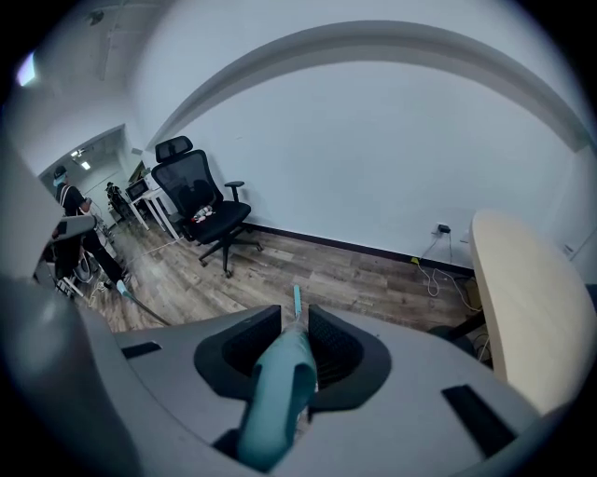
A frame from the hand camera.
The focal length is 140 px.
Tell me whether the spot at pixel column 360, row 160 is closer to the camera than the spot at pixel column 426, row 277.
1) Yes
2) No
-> 1)
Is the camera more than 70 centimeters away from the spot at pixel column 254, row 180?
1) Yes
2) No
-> 1)
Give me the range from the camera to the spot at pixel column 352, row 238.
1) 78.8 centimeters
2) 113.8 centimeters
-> 2)
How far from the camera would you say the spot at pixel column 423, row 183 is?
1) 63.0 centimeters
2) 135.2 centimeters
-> 1)
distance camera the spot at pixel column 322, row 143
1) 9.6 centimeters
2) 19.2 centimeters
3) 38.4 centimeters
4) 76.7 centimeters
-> 4)
